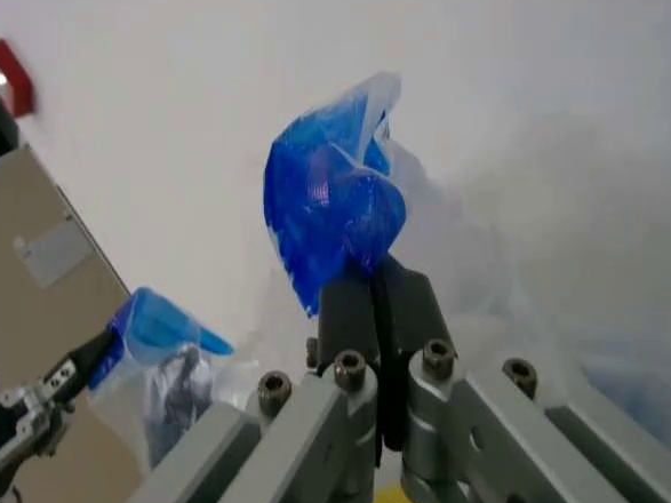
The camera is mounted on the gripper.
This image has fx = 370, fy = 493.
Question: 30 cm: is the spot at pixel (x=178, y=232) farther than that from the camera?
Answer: yes

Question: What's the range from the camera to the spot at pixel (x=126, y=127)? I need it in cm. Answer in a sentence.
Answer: The depth of the spot at pixel (x=126, y=127) is 64.9 cm.

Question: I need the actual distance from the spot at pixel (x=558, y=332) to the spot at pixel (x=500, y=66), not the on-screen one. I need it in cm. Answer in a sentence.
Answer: distance from the spot at pixel (x=558, y=332) to the spot at pixel (x=500, y=66) is roughly 20.9 cm

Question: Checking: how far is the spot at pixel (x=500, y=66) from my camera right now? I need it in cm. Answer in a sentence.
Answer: The distance between the lens and the spot at pixel (x=500, y=66) is 32.5 cm.

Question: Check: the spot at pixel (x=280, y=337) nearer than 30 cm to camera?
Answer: no

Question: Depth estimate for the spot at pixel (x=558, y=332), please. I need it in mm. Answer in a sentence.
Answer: The range from the camera to the spot at pixel (x=558, y=332) is 380 mm.

